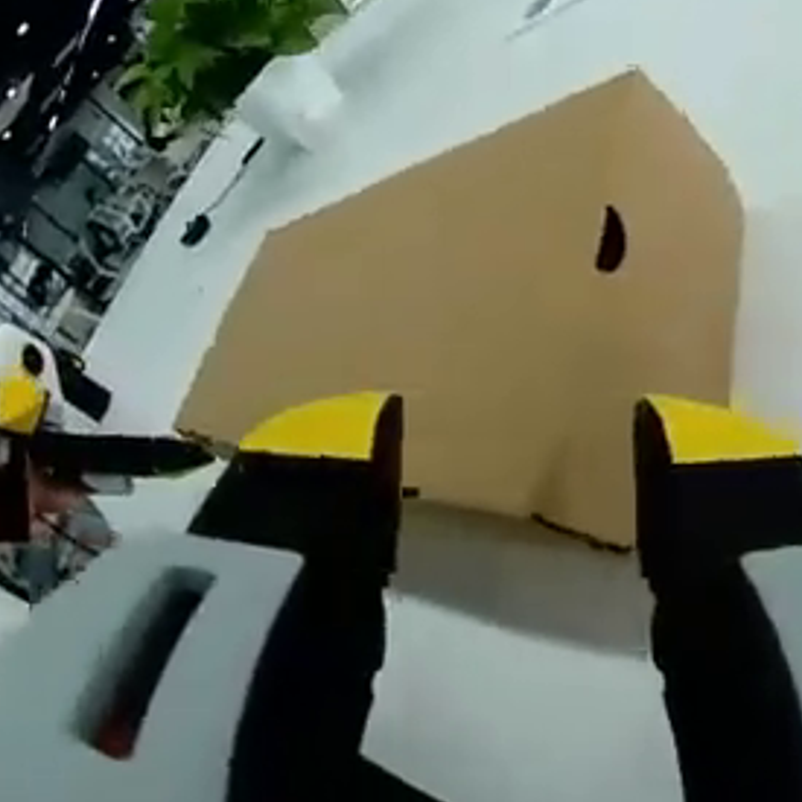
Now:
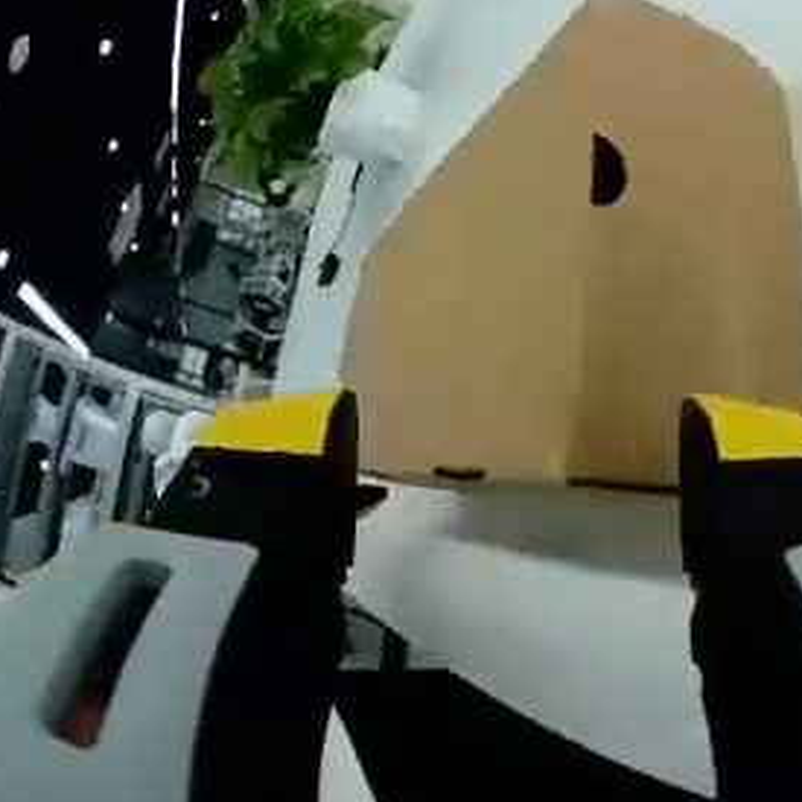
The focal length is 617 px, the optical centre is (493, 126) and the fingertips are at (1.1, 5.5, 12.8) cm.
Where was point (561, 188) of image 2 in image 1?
[559, 243]
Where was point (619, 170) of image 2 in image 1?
[621, 244]
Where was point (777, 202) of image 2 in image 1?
[726, 308]
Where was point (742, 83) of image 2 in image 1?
[719, 196]
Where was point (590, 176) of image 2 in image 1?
[597, 242]
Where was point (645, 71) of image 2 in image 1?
[655, 162]
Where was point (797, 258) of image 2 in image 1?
[729, 362]
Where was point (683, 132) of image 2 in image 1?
[671, 226]
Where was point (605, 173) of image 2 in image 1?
[610, 243]
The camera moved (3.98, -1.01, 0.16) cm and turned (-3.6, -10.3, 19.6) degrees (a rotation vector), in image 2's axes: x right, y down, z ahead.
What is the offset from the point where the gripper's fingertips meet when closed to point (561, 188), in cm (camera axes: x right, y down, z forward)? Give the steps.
In image 1: (559, 243)
Lens distortion: small
With the camera's turn undone = (559, 243) rotated by (3.6, 10.3, -19.6) degrees = (702, 159)
Shift in x = 702 - 561 = 141 px
Pixels from centre = 702 - 493 = 209 px
Depth = (focal length * move right - pixels from centre * move ahead) / shift = (617 * 3.98 - 209 * 0.16) / 141 = (2455.66 - 33.44) / 141 = 2422.22 / 141 = 17.2 cm
Right of the camera = (x - centre x) * depth / focal length = (561 - 493) * 17.2 / 617 = 1.9 cm
Down from the camera = (y - centre y) * depth / focal length = (188 - 126) * 17.2 / 617 = 1.7 cm
Offset = (right, down, depth) - fingertips = (1.9, 1.7, 17.2) - (1.1, 5.5, 12.8) = (0.8, -3.8, 4.4) cm
Between the fingers? no
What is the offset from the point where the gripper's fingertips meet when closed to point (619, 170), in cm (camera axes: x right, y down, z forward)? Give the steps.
In image 1: (621, 244)
Lens distortion: small
With the camera's turn undone = (621, 244) rotated by (3.6, 10.3, -19.6) degrees = (767, 139)
Shift in x = 767 - 619 = 148 px
Pixels from centre = 767 - 493 = 274 px
Depth = (focal length * move right - pixels from centre * move ahead) / shift = (617 * 3.98 - 274 * 0.16) / 148 = (2455.66 - 43.84) / 148 = 2411.82 / 148 = 16.3 cm
Right of the camera = (x - centre x) * depth / focal length = (619 - 493) * 16.3 / 617 = 3.3 cm
Down from the camera = (y - centre y) * depth / focal length = (170 - 126) * 16.3 / 617 = 1.2 cm
Offset = (right, down, depth) - fingertips = (3.3, 1.2, 16.3) - (1.1, 5.5, 12.8) = (2.2, -4.3, 3.5) cm
Between the fingers? no
